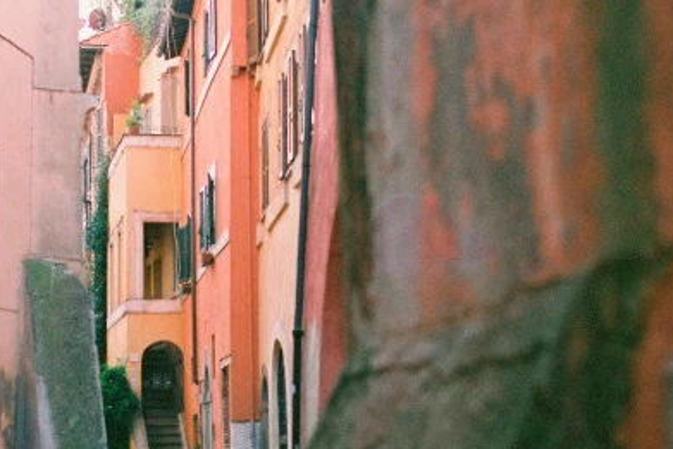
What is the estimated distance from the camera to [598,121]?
281cm

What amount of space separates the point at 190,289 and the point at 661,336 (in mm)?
26207

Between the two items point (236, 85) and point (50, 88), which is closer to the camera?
point (50, 88)

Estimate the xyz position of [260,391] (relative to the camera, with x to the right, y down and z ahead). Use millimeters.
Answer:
(-1096, 2416, 22507)

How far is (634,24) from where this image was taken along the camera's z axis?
9.16ft

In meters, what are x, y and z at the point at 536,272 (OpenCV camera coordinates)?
(0.37, 0.09, 2.94)

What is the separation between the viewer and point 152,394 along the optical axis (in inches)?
1314

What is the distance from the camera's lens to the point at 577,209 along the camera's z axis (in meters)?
2.84

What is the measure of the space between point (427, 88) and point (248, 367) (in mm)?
19782

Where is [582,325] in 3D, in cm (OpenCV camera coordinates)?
(43, 18, 274)

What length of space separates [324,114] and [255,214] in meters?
10.4

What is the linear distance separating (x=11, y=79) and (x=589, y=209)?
576 inches

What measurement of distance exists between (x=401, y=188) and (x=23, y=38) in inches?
558

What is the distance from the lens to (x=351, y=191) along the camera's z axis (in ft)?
12.9

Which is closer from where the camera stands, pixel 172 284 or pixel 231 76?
pixel 231 76

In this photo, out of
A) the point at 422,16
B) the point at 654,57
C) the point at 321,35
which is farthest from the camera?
the point at 321,35

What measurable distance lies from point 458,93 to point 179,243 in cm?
2613

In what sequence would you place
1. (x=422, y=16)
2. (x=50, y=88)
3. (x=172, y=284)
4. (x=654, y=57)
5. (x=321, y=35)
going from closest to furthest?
(x=654, y=57), (x=422, y=16), (x=321, y=35), (x=50, y=88), (x=172, y=284)

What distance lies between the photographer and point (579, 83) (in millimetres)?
2844

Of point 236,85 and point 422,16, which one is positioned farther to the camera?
point 236,85

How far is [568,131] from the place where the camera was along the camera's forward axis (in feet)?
9.39

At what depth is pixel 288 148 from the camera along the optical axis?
18.1 meters

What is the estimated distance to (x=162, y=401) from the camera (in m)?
33.3
